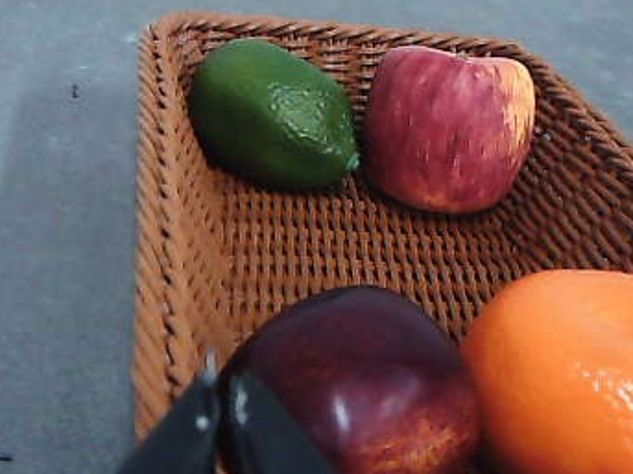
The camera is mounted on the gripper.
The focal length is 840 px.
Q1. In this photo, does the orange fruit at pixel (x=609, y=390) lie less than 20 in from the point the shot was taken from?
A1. Yes.

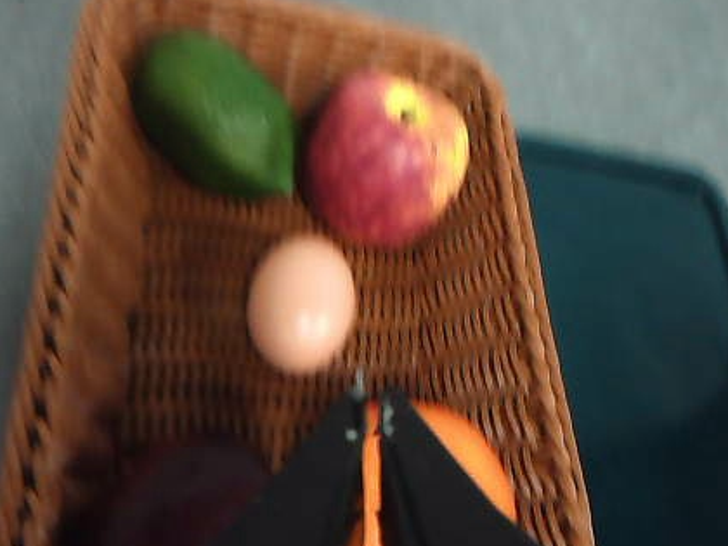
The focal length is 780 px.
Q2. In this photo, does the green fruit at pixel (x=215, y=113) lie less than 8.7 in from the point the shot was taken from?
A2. No.

